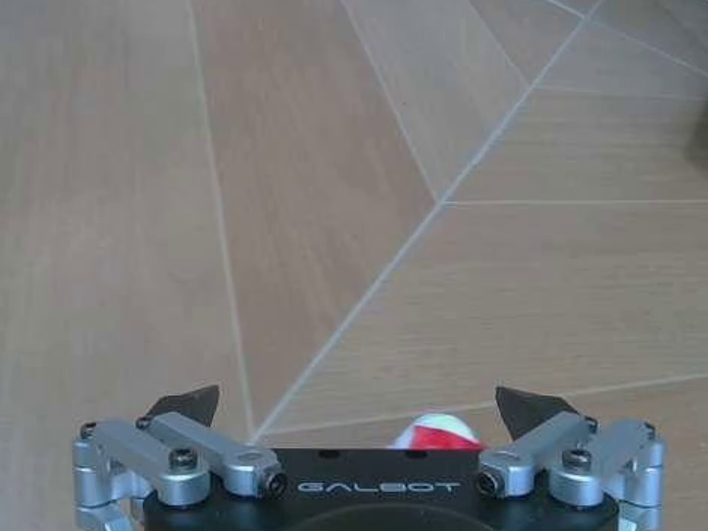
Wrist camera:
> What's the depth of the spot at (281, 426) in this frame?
Roughly 10.4 in from the viewpoint.
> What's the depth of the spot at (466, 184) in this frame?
Roughly 16.2 in from the viewpoint.
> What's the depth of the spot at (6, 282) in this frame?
Roughly 10.9 in from the viewpoint.
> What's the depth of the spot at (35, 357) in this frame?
Roughly 10.1 in from the viewpoint.
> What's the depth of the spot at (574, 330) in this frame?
Roughly 13.6 in from the viewpoint.
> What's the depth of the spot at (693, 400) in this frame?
Roughly 13.1 in from the viewpoint.
